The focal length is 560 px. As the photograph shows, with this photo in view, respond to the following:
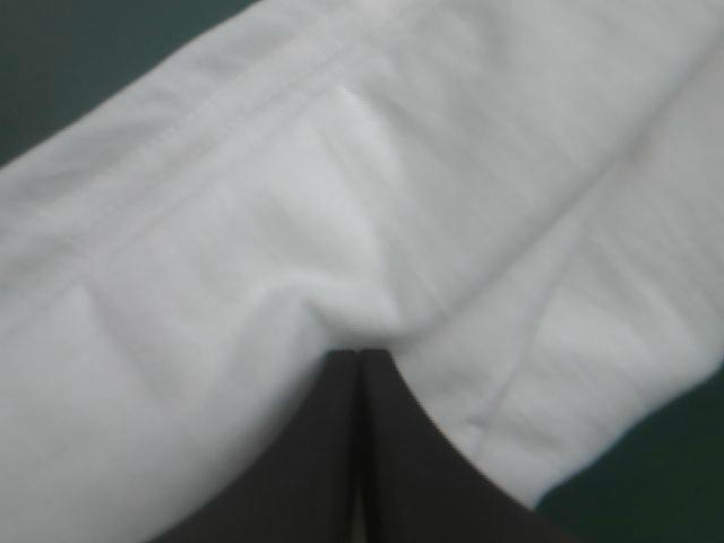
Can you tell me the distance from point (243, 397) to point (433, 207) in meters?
0.060

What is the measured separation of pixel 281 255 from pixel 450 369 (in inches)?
1.86

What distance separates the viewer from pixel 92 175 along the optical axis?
111mm

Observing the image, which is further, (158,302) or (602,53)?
(602,53)

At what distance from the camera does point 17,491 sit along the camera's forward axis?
10.3 centimetres

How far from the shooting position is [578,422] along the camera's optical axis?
0.139m

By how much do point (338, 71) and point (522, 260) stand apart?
6.4 centimetres

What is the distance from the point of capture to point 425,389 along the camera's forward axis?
12.7 centimetres

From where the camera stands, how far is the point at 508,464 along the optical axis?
134mm

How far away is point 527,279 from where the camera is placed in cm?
14.0

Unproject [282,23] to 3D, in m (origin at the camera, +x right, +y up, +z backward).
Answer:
(-0.017, 0.049, -0.125)

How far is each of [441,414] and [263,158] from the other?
70mm

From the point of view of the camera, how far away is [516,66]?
0.145 metres

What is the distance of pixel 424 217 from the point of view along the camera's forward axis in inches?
5.11

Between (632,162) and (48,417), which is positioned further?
(632,162)

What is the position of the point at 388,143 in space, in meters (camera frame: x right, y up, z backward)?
(0.007, 0.023, -0.130)

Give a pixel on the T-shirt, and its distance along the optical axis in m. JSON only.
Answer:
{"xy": [341, 171], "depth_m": 0.126}
